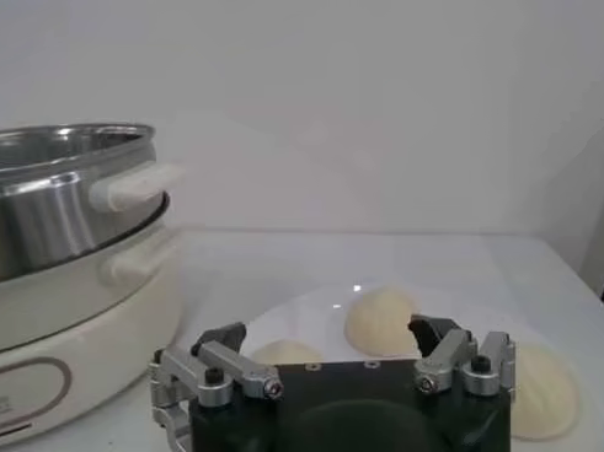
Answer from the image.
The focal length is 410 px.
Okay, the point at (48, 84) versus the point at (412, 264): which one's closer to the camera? the point at (412, 264)
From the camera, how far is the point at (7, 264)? 303 millimetres
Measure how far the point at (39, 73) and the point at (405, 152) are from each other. 626 millimetres
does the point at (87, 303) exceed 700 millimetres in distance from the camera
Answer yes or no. no
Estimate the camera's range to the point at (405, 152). 619 millimetres
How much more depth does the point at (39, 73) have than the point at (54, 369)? 370 millimetres
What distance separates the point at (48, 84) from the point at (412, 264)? 674 millimetres
